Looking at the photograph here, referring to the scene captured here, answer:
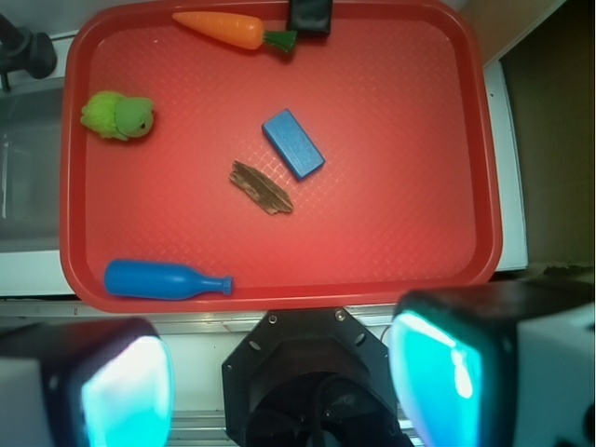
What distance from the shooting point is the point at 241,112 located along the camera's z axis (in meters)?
0.288

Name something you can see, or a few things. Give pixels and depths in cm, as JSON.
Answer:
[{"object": "green animal", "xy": [116, 115], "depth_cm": 26.2}]

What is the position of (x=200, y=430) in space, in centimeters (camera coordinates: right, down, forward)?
(-7.6, 18.6, 27.1)

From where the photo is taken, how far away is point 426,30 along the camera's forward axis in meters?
0.292

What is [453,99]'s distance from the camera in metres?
0.290

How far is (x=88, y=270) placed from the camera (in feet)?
0.906

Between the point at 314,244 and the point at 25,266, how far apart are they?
0.288 meters

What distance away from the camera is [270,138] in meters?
0.278

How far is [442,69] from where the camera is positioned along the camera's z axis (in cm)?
29.1

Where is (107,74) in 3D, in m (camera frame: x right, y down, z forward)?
(-0.174, -0.153, 0.291)

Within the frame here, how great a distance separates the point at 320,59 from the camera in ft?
0.953

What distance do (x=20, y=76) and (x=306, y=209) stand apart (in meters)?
0.341

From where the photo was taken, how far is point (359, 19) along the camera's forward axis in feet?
0.954

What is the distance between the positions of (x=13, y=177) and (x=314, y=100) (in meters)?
0.320

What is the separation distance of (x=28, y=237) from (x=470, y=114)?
45.2cm
